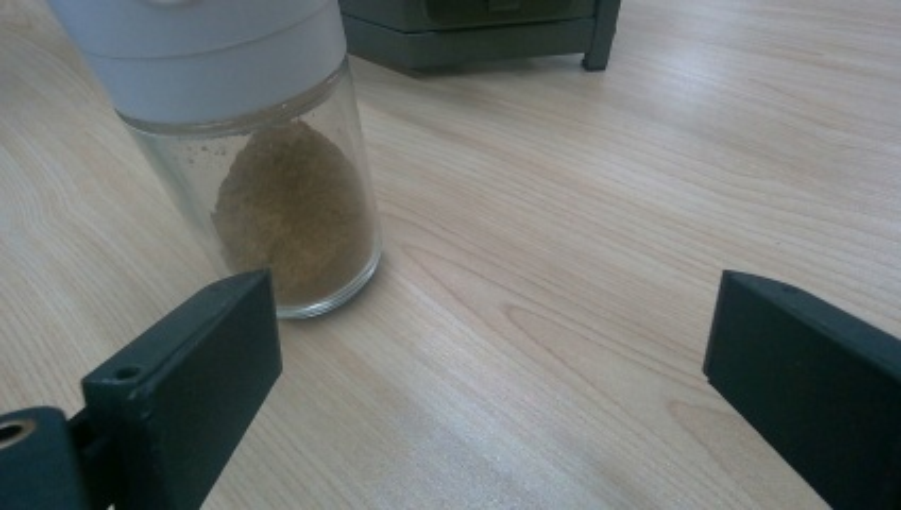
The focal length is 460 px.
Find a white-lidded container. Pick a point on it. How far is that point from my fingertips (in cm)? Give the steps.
Where the fingertips would meet: at (486, 281), depth ≈ 11.2 cm
White-lidded container: at (224, 75), depth ≈ 8.2 cm
Ahead = object depth − fingertip depth = 8.2 − 11.2 = -3.0 cm
Right of the fingertips ≈ -4.9 cm
Down from the fingertips ≈ -3.8 cm
Distance = √(ahead² + right² + down²) = √((-3.0)² + (-4.9)² + (-3.8)²) = 6.9 cm
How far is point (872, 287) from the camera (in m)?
0.14
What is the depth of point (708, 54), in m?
0.26
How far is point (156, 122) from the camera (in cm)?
8.7
